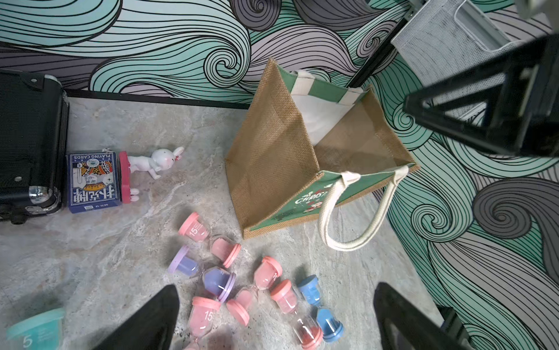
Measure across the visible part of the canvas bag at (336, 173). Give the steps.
Real size ≈ 29.7 cm
Endpoints: (234, 141), (394, 191)
Apparent size = √((394 - 234)² + (191 - 141)²) = 168 px
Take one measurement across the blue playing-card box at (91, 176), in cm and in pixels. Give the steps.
Real size ≈ 9.1 cm
Endpoints: (89, 152), (95, 209)
Apparent size = √((95 - 89)² + (209 - 152)²) = 57 px
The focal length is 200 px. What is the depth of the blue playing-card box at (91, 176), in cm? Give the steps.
Distance = focal length · real size / apparent size = 200 · 9.1 / 57 = 31.9 cm
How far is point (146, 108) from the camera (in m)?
0.427
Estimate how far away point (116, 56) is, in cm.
38.1
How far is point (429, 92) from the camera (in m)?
0.164
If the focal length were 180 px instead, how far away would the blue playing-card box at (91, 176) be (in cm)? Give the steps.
Distance = focal length · real size / apparent size = 180 · 9.1 / 57 = 28.7 cm
